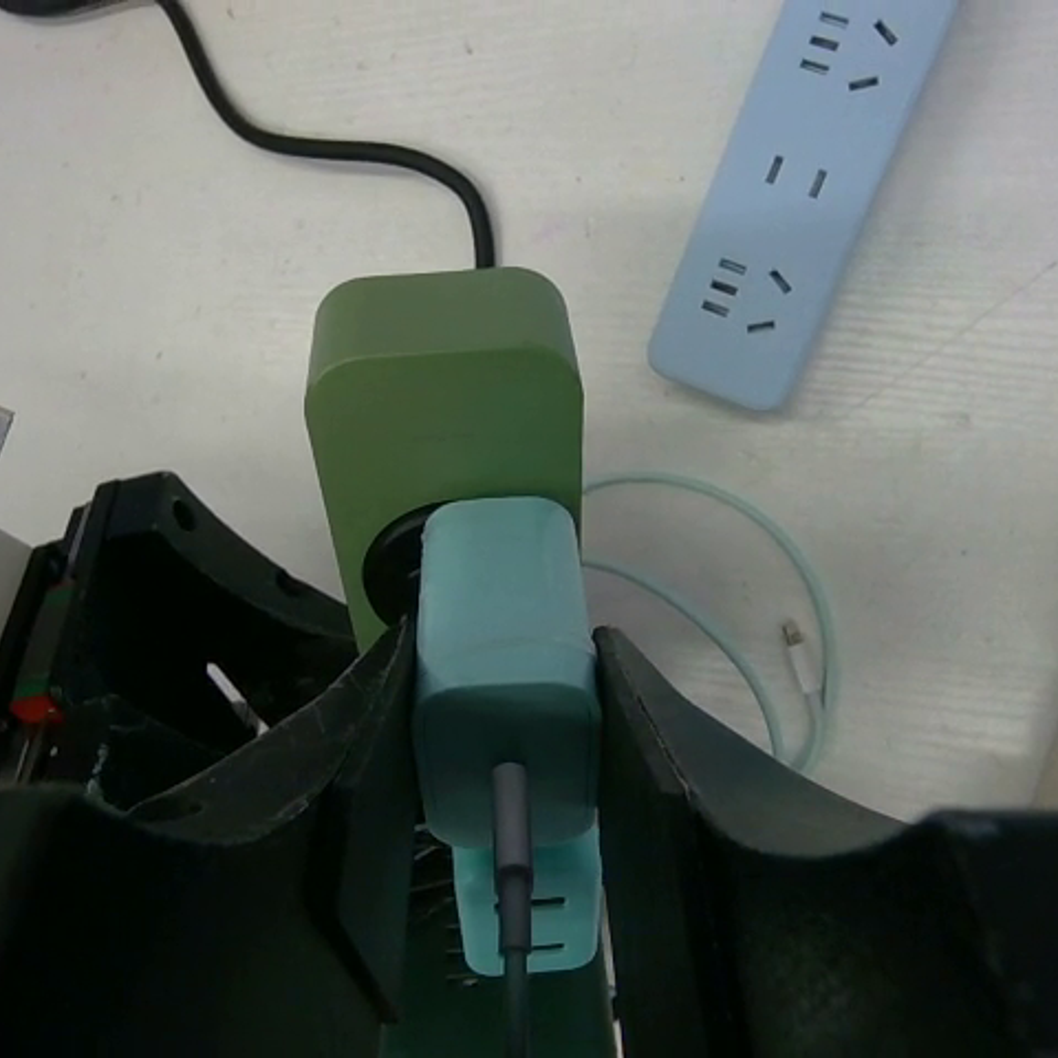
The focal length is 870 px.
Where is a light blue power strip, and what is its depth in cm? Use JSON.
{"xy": [843, 67], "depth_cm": 23.6}
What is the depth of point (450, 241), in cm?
31.3
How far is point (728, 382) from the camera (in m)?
0.254
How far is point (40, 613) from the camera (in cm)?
17.0
